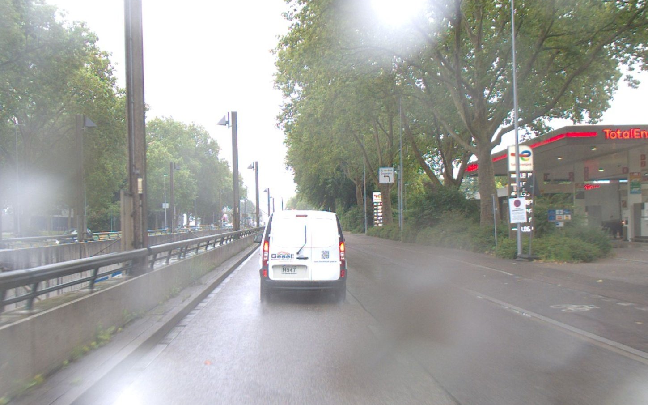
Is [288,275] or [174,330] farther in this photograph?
[288,275]

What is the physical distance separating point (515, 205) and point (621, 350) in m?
17.3

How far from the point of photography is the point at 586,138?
36.9 meters

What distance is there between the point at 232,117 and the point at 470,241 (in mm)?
13099

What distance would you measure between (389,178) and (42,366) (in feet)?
172

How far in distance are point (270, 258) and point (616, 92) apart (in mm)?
42701

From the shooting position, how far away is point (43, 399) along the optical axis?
5817 millimetres

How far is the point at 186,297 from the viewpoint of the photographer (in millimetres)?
13336

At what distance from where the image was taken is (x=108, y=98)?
2489 inches

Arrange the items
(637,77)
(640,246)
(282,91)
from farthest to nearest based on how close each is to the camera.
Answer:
(282,91), (637,77), (640,246)

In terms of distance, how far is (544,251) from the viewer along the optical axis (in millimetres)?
25372

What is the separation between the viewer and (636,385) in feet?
23.2

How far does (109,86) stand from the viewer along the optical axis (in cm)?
6285

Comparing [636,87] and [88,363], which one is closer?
[88,363]

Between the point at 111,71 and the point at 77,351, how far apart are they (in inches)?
2523

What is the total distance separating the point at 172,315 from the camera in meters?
11.3

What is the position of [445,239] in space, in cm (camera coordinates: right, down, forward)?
(624, 182, 3729)

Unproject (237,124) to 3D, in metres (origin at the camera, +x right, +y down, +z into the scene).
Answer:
(-4.39, -3.74, 36.42)

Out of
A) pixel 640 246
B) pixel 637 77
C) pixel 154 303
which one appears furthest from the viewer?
pixel 637 77

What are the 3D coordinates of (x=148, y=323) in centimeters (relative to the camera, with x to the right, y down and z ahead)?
(-255, 168, 1040)

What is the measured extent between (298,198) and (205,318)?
9.78 feet

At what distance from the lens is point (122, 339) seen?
8877 millimetres

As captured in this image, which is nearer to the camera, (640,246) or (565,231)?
(565,231)
